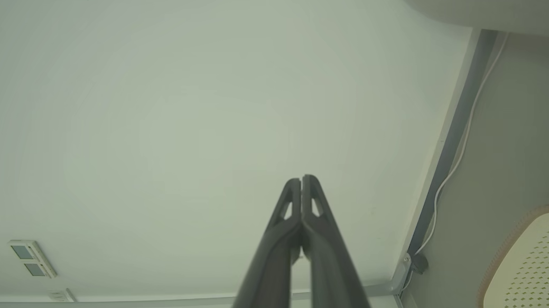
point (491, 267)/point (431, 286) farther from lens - Point (431, 286)
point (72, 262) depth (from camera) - 91 cm
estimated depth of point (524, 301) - 41 cm
